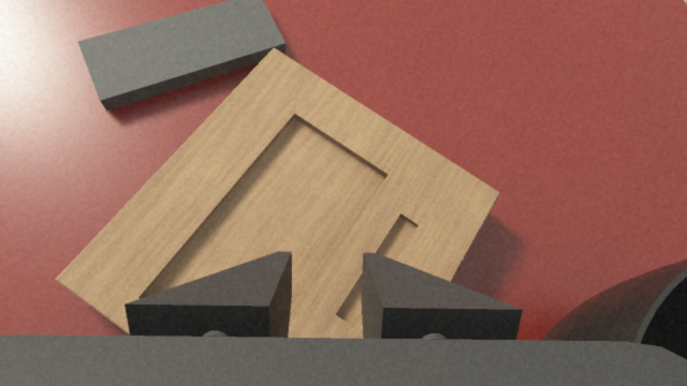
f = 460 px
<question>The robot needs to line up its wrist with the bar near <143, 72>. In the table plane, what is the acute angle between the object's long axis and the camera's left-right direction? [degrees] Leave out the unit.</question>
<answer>27</answer>
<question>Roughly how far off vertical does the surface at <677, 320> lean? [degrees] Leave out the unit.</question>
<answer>19</answer>
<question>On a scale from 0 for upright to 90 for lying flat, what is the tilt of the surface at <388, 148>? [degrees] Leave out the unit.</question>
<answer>90</answer>
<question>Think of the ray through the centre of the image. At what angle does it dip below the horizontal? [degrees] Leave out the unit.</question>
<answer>68</answer>
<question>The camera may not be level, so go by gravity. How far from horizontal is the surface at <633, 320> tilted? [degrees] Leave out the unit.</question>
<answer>90</answer>
